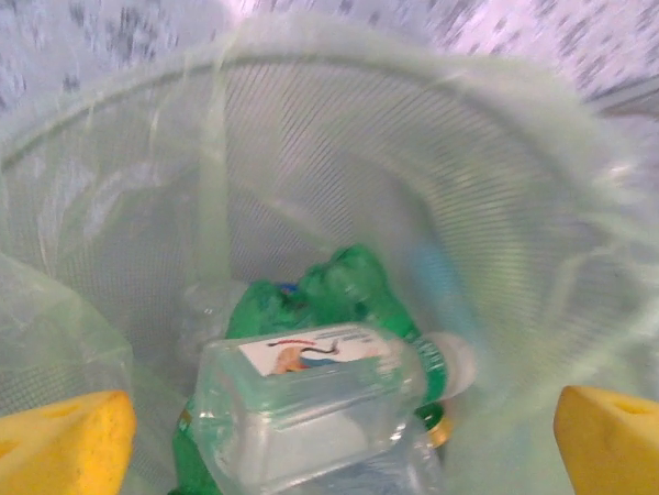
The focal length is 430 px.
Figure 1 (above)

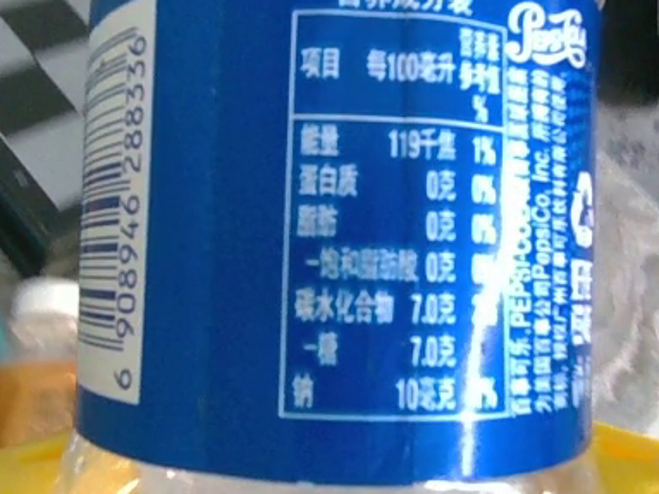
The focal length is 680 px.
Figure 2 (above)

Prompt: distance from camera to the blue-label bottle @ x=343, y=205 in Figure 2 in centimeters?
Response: Somewhere near 5.7 centimetres.

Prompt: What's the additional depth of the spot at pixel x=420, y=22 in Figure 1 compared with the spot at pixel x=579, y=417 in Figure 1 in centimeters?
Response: Looks like 32.7 centimetres.

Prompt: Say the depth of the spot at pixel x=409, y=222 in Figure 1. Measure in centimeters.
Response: Around 26.5 centimetres.

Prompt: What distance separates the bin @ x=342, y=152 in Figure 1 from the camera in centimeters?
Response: Its depth is about 24.2 centimetres.

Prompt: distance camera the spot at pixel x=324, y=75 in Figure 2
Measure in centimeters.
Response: Looks like 5.7 centimetres.

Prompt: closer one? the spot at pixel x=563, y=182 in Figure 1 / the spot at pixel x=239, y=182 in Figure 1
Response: The spot at pixel x=563, y=182 in Figure 1 is nearer.

